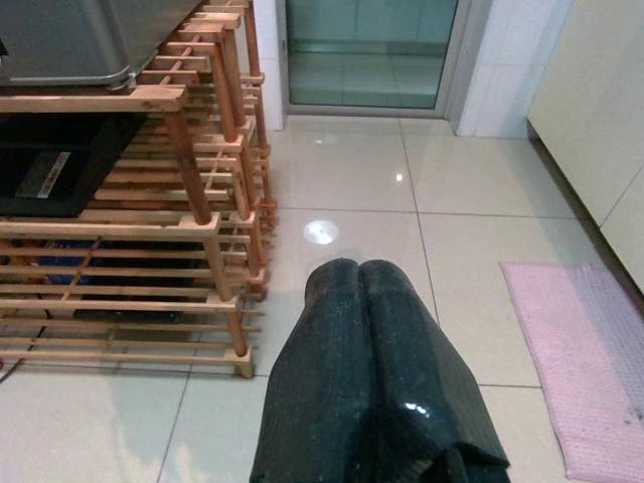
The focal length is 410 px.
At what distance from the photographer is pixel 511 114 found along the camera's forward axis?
4.305 feet

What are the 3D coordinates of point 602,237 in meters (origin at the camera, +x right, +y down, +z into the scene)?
(0.711, -0.005, 1.046)

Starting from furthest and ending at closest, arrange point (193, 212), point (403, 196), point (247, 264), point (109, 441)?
1. point (403, 196)
2. point (247, 264)
3. point (109, 441)
4. point (193, 212)

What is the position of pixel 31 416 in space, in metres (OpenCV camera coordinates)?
(-0.535, 0.324, 0.759)

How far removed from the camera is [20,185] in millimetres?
531

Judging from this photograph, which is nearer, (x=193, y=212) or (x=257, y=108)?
(x=193, y=212)

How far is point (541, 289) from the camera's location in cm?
94.0

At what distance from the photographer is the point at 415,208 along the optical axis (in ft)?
3.722

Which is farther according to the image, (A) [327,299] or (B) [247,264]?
(B) [247,264]

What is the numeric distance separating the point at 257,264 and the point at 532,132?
1032mm

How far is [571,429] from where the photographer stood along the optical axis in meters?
0.732

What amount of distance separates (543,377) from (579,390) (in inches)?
2.49

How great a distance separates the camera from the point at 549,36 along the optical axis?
3.794 feet

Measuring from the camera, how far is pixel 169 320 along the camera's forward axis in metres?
0.791

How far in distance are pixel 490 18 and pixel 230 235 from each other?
0.963m

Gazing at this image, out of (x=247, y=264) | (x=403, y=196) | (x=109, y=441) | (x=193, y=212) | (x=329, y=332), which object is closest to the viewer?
(x=329, y=332)

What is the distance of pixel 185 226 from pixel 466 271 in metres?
0.695

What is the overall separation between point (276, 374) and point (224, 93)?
0.606 meters

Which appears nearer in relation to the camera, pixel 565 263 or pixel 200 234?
pixel 200 234

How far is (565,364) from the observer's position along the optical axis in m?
0.816

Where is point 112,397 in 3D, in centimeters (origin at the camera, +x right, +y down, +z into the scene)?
(-40.2, 30.1, 78.6)

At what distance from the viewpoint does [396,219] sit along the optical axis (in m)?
1.107

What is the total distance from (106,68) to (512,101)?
1.227m
